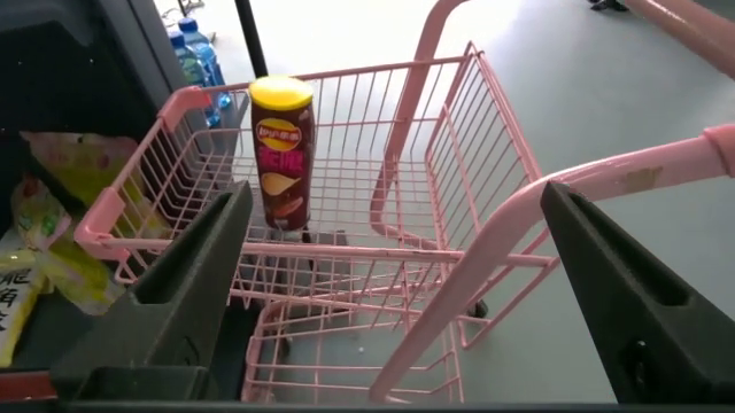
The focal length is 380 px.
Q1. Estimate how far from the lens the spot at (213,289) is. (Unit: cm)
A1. About 9.2 centimetres.

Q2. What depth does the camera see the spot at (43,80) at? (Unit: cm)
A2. About 43.2 centimetres.

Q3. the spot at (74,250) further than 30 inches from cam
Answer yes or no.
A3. No.

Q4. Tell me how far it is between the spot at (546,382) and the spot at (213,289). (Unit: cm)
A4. About 93.6 centimetres.

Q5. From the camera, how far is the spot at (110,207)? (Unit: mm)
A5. About 364 millimetres.

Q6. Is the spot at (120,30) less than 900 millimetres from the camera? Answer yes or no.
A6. Yes.

